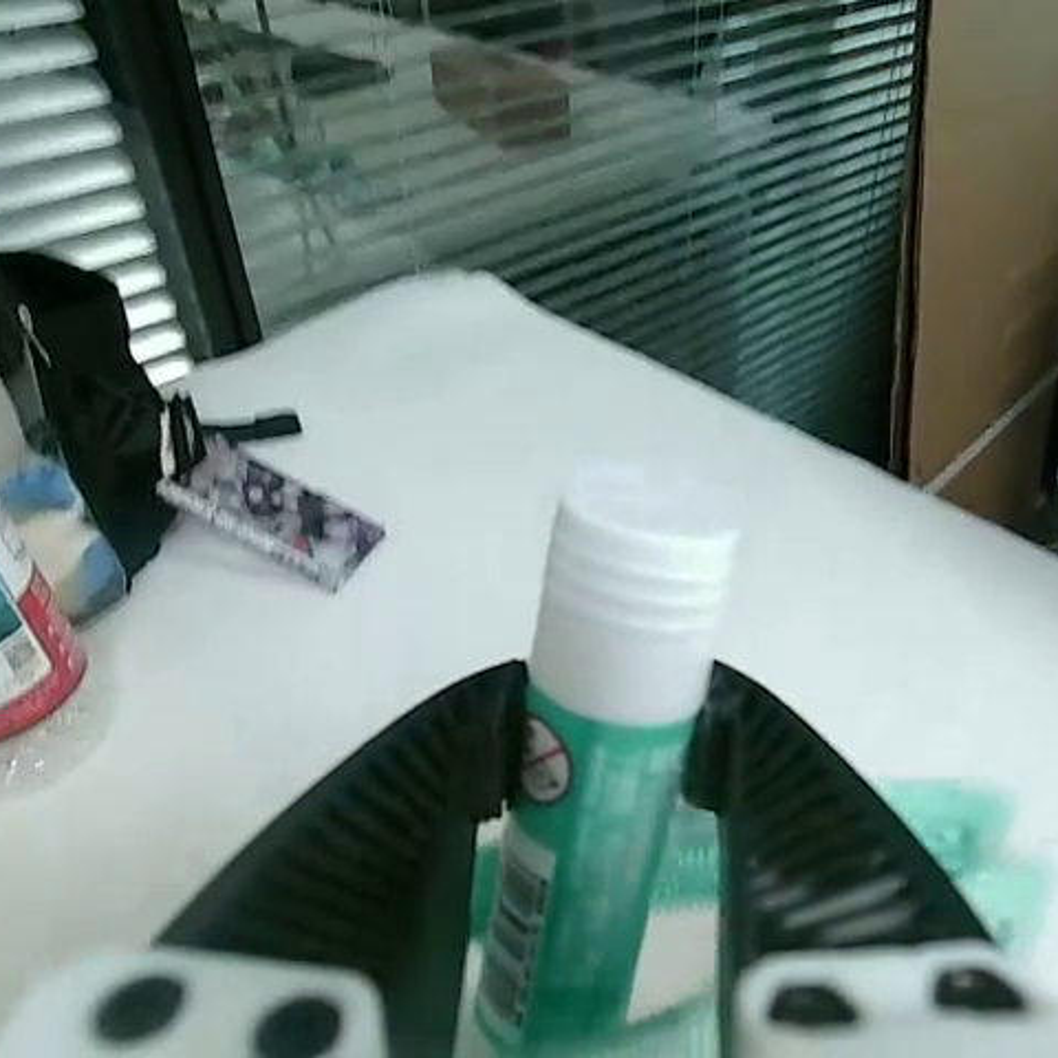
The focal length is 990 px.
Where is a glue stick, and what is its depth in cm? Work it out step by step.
Pixel: (644, 541)
Endpoints: (526, 751), (678, 781)
Apparent size = √((678 - 526)² + (781 - 751)²) = 155 px
True size ≈ 2.0 cm
Depth = focal length · true size / apparent size = 990 · 2.0 / 155 = 12.8 cm
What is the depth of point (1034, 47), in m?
1.11
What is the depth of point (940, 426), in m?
1.24
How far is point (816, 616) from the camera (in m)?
0.47
